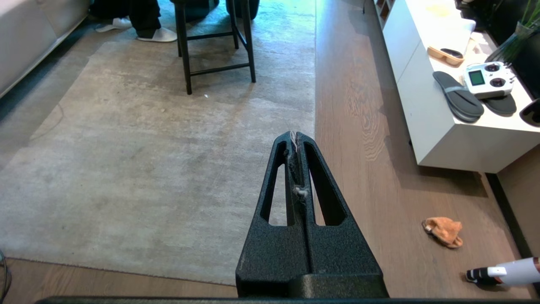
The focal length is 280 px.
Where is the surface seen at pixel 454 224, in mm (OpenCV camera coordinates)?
(802, 292, 1178)

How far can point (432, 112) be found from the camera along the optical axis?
47.96 inches

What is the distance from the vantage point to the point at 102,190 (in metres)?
1.244

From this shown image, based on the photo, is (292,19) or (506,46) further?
(292,19)

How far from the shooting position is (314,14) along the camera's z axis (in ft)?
7.538

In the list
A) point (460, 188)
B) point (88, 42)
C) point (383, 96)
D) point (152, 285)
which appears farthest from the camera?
point (88, 42)

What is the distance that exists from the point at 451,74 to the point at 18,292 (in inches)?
76.98

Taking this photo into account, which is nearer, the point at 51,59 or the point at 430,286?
the point at 430,286

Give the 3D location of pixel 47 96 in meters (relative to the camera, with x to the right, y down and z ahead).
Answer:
(-1.278, -0.348, 1.558)

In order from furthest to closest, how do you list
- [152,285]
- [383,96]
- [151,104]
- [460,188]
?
[383,96], [151,104], [460,188], [152,285]

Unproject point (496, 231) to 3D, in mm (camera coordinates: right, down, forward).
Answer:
(1040, 337, 1244)

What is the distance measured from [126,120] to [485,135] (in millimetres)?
1704

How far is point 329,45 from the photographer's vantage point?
2.036m

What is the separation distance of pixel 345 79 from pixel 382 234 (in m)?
1.053

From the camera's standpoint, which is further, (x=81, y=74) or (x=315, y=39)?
(x=315, y=39)

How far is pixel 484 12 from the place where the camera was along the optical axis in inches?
59.39

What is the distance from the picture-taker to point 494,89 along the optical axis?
1084 millimetres

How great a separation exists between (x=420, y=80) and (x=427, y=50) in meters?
0.142

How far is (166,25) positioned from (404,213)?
2.006 meters

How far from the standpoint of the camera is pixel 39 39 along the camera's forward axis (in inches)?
60.43

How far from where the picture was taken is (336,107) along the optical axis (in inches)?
65.08

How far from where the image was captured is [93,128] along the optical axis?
144.4 cm

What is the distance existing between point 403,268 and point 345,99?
3.296 ft
